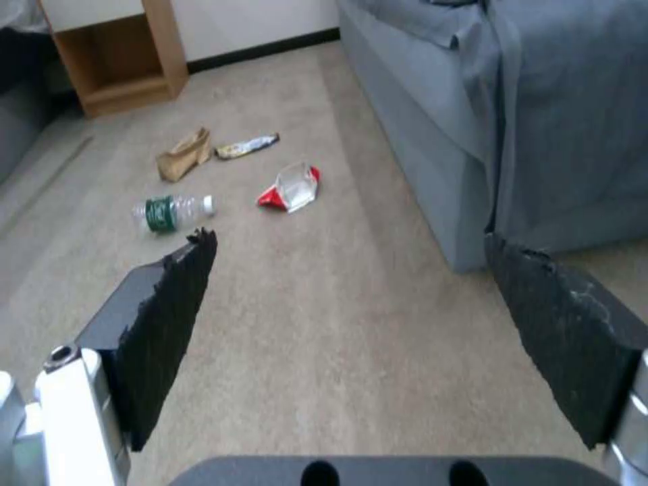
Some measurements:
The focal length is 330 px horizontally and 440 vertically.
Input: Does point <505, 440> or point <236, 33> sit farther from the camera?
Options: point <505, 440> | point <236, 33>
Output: point <236, 33>
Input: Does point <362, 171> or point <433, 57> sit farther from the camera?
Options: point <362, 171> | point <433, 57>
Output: point <362, 171>
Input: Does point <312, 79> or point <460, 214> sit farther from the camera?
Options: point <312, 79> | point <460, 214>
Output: point <312, 79>
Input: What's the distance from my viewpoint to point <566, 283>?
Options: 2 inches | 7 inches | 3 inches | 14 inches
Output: 3 inches
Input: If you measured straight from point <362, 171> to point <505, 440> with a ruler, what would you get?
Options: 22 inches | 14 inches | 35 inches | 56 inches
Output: 22 inches
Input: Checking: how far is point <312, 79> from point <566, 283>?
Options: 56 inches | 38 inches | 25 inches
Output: 56 inches
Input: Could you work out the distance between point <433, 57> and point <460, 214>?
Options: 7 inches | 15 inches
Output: 7 inches
